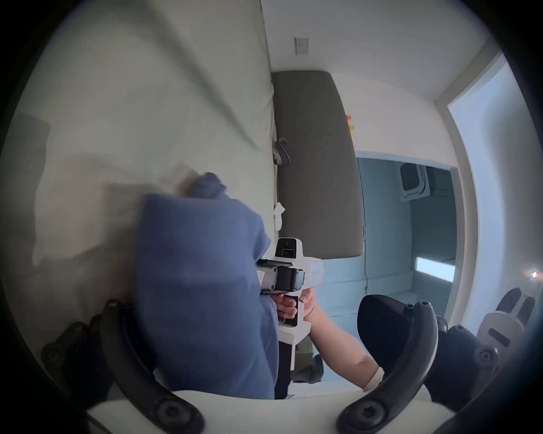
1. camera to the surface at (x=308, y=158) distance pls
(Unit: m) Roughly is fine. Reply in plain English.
The camera sees the surface at (x=308, y=158) at a depth of 0.88 m.
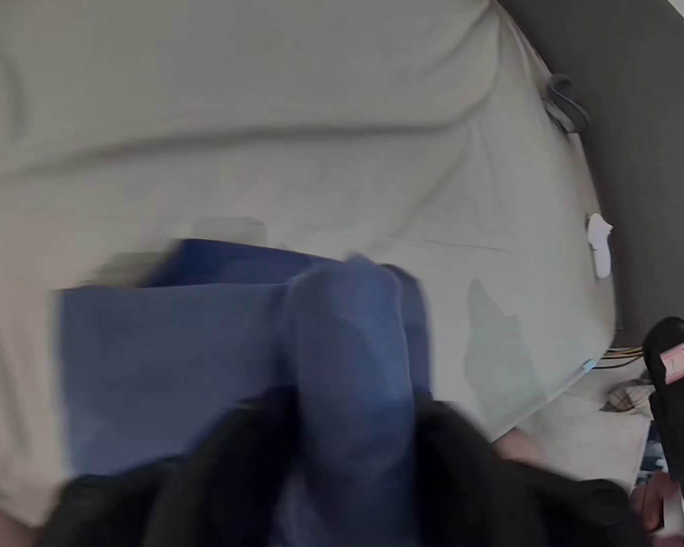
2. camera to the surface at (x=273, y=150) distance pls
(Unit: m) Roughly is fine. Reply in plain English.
The camera sees the surface at (x=273, y=150) at a depth of 0.20 m.
